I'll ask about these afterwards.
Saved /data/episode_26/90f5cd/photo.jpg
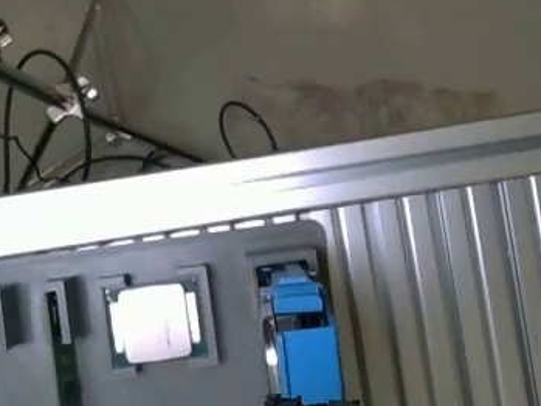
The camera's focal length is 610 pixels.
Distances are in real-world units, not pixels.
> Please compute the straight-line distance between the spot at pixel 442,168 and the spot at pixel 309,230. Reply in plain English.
I'd say 9 cm.
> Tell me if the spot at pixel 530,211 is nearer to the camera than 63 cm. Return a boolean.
True
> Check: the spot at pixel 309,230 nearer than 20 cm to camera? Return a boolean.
False
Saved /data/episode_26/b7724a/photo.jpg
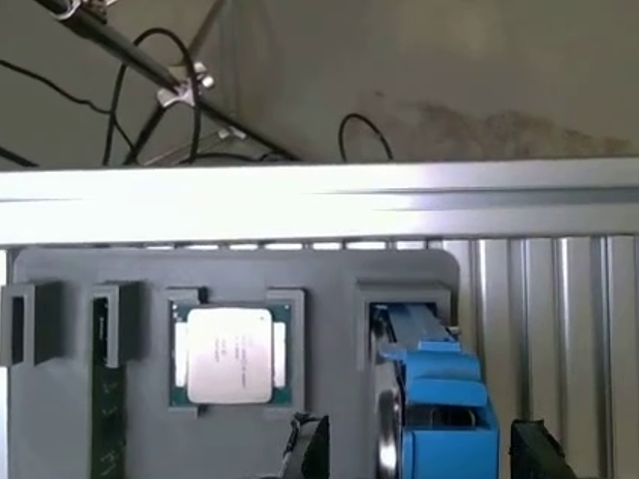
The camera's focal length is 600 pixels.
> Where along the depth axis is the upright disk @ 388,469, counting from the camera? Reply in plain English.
13 cm from the camera.
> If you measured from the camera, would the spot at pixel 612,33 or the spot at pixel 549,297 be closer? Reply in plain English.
Going with the spot at pixel 549,297.
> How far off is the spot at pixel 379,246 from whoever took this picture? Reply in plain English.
The spot at pixel 379,246 sits about 28 cm away.
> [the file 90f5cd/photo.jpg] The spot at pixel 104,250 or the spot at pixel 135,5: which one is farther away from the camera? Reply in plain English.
The spot at pixel 135,5, I'd say.
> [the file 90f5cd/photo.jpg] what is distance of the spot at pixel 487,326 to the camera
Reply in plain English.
37 cm.
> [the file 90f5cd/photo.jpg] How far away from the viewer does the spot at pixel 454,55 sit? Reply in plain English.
Around 122 cm.
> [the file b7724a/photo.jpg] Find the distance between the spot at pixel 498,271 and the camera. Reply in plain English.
I'd say 28 cm.
